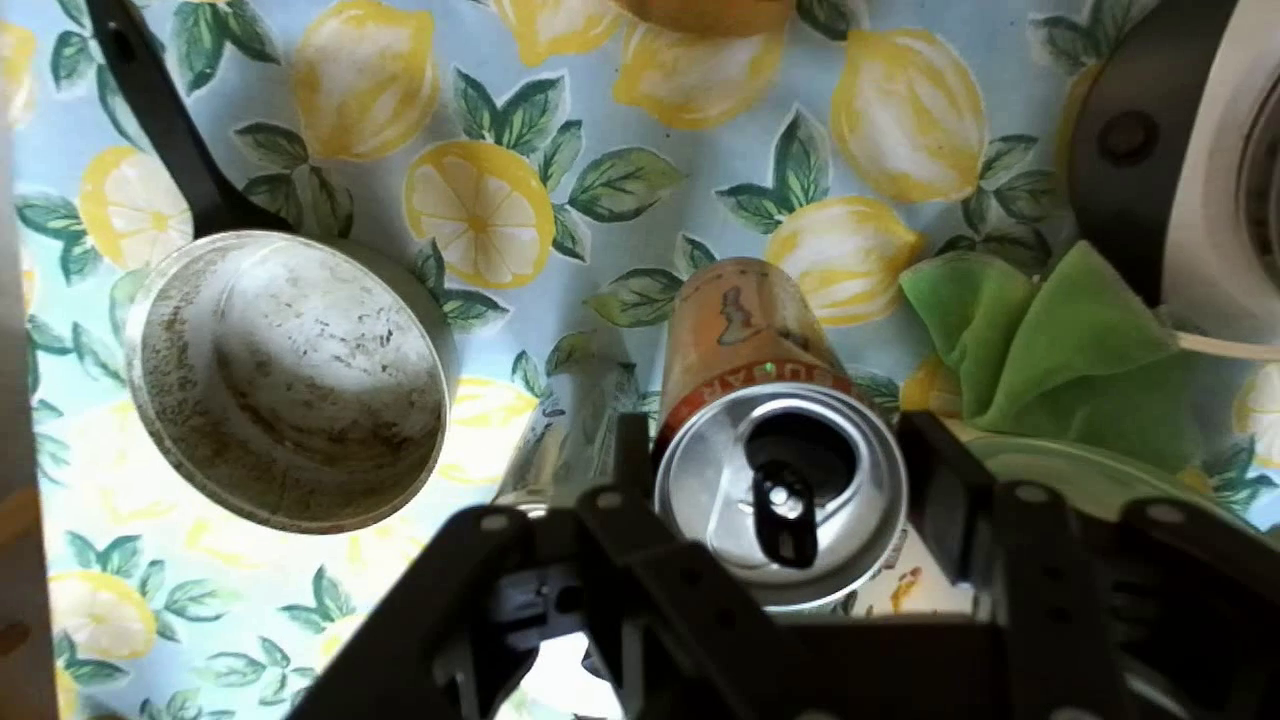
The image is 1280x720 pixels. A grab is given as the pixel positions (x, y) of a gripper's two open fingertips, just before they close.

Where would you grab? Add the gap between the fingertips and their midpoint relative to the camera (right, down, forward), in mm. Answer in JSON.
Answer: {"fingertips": [[127, 283], [226, 337]], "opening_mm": 55, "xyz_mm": [-244, -29, 383]}

